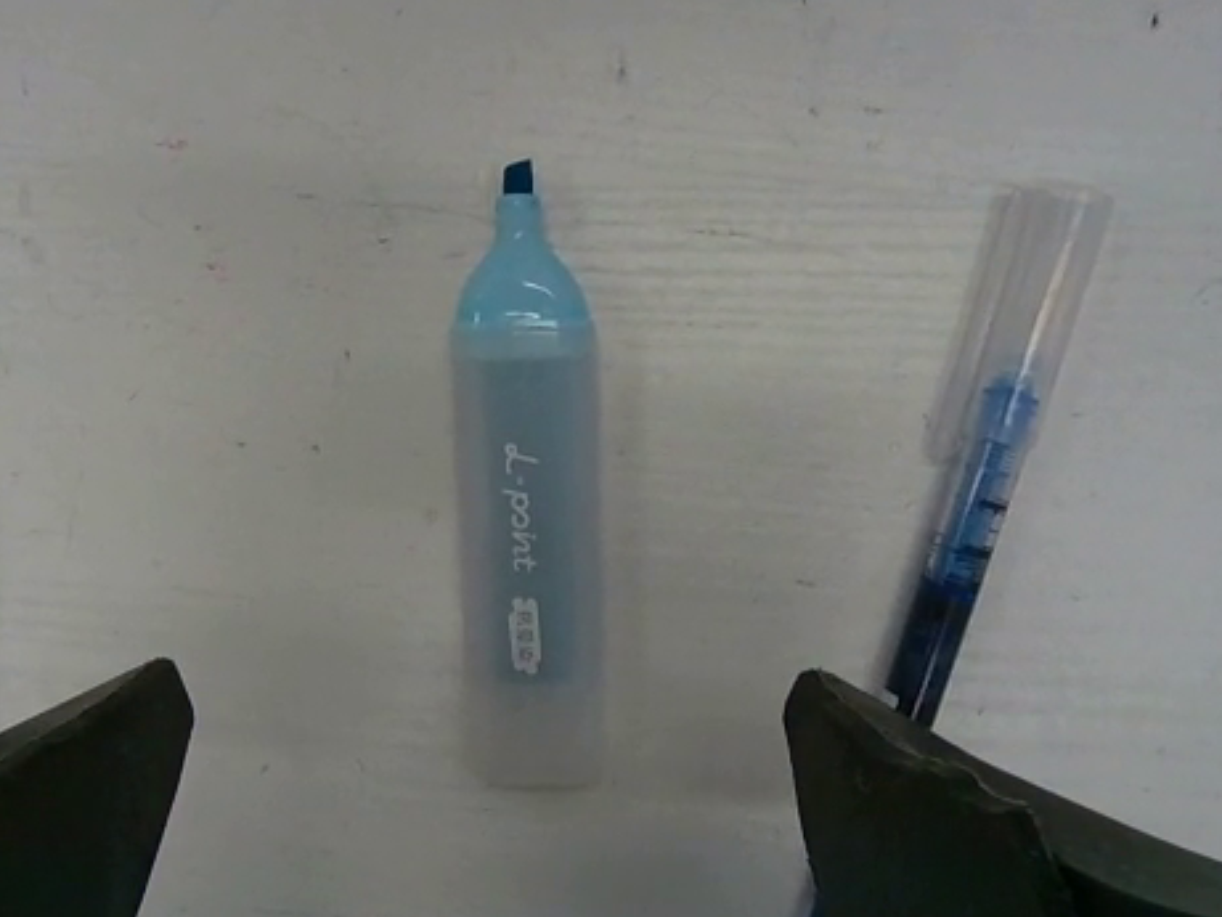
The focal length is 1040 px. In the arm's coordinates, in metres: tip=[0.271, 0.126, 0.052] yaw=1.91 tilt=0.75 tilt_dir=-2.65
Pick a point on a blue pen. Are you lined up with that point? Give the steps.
Blue pen: at (1048, 234)
Spot straight below the gripper: (513, 654)
Error right in the image ≈ 0.085 m
Error up in the image ≈ 0.071 m
Image right, in the arm's axes = (cos(yaw), sin(yaw)) = (cos(1.91), sin(1.91)) = (-0.333, 0.943)
Image up, in the arm's axes = (-sin(yaw), cos(yaw)) = (-0.943, -0.333)
Move = error right × image right + error up × image up = 0.085 × (-0.333, 0.943) + 0.071 × (-0.943, -0.333) = (-0.095, 0.057) m
Goal = tip + move = (0.271, 0.126) + (-0.095, 0.057) = (0.176, 0.183) m
Distance to move = √((-0.095)² + 0.057²) = 0.111 m
Lined up (within 0.02 m)? 0.111 ≥ 0.02, so no
